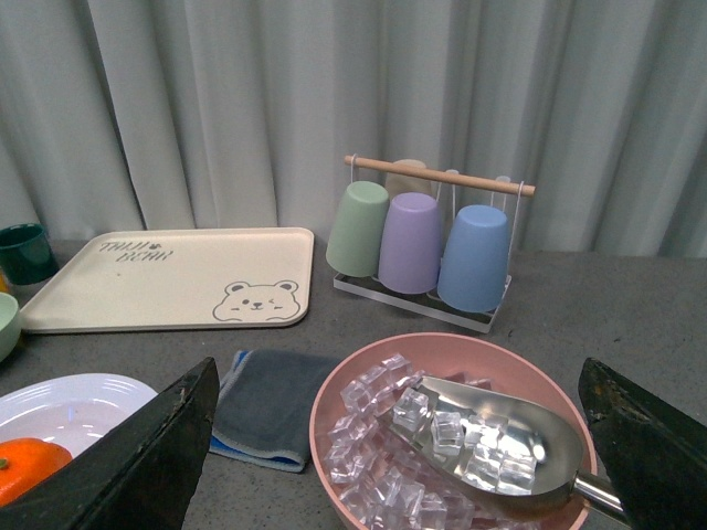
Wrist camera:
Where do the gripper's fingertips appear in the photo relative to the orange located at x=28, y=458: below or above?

above

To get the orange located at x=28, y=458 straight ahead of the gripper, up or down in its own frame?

down

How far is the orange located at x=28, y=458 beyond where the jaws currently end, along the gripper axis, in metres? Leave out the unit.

0.143

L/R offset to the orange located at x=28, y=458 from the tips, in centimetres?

26.2 left

